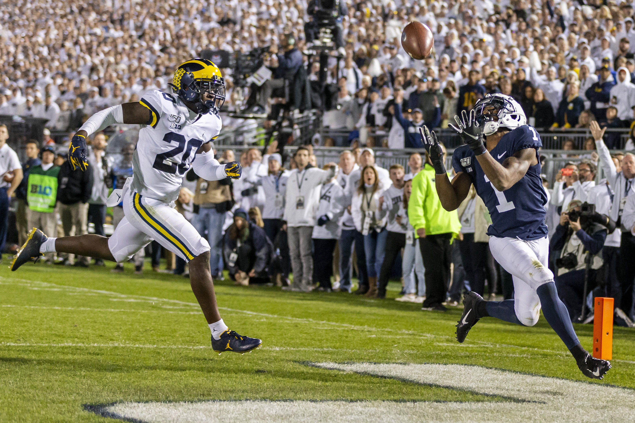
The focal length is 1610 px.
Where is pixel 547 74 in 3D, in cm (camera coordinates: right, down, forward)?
(396, -236, 2786)

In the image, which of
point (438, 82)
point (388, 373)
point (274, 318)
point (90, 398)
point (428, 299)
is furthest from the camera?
point (438, 82)

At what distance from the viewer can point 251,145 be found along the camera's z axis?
112 feet

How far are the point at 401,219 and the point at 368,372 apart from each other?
11.1 m

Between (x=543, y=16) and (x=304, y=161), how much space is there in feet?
43.9

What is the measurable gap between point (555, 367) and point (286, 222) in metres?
13.8

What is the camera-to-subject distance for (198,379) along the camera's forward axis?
9.44m

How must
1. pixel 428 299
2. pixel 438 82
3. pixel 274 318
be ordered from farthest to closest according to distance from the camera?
1. pixel 438 82
2. pixel 428 299
3. pixel 274 318

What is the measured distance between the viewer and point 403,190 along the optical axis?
21.5 meters

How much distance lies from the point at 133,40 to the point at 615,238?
3897cm

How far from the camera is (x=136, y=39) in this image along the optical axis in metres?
54.8

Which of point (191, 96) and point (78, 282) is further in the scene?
point (78, 282)

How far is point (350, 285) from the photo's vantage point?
76.8 feet

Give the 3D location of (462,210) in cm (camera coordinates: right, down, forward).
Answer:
(194, -2, 2159)

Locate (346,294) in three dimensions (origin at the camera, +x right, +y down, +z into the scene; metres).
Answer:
(0.40, 1.15, 22.37)

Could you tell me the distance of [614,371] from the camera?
11062 millimetres

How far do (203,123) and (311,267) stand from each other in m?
12.0

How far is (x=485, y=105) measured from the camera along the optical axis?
10359 mm

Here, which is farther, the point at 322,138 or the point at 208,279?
the point at 322,138

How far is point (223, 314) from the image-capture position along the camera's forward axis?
16469mm

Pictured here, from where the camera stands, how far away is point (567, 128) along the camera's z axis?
2527 centimetres

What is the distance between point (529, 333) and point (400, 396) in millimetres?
6669

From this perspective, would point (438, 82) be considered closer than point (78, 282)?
No
